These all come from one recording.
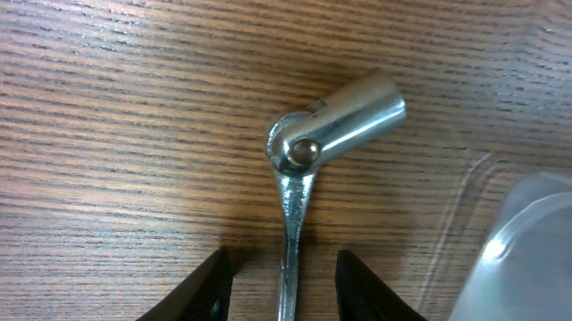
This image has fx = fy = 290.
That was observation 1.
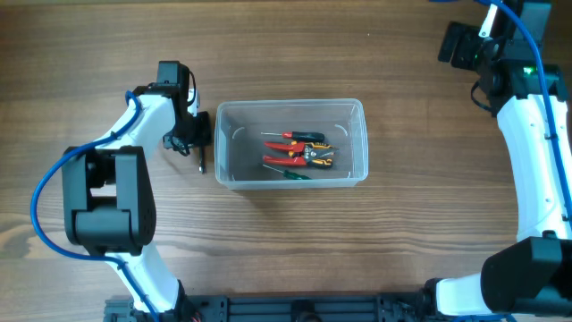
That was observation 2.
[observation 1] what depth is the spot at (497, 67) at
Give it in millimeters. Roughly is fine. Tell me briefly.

The camera depth at the spot at (497, 67) is 85 mm.

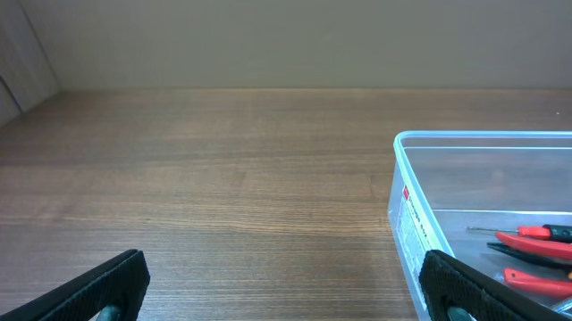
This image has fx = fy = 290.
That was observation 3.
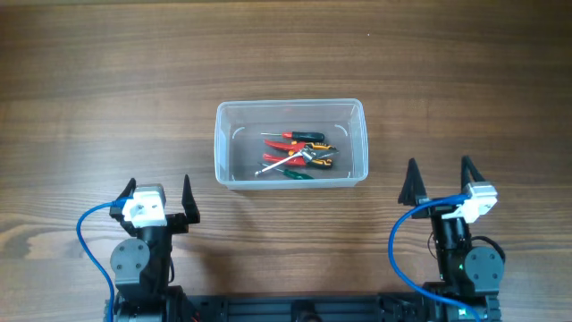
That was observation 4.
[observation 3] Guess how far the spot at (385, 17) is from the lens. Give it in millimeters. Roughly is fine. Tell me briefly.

The camera depth at the spot at (385, 17) is 527 mm.

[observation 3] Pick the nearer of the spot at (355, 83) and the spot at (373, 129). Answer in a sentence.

Between the spot at (355, 83) and the spot at (373, 129), the one more in the foreground is the spot at (373, 129).

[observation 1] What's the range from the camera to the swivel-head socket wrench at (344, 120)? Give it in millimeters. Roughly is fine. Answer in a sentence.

The distance between the lens and the swivel-head socket wrench at (344, 120) is 73 mm.

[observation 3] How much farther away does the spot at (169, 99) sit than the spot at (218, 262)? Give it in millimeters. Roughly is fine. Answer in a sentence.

The depth of the spot at (169, 99) exceeds that of the spot at (218, 262) by 306 mm.

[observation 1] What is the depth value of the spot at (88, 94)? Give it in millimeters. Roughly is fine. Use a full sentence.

The camera's distance to the spot at (88, 94) comes out to 77 mm.

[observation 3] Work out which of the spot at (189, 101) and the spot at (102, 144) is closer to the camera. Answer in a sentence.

Of the spot at (102, 144) and the spot at (189, 101), the one nearer the lens is the spot at (102, 144).

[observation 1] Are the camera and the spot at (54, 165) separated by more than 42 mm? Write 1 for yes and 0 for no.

1

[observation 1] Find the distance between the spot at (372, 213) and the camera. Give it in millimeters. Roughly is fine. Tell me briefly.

The depth of the spot at (372, 213) is 97 mm.

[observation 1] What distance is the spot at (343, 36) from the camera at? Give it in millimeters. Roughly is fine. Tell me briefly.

The camera depth at the spot at (343, 36) is 78 mm.

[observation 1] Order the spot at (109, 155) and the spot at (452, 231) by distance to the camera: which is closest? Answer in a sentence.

Between the spot at (109, 155) and the spot at (452, 231), the lens is nearest to the spot at (109, 155).

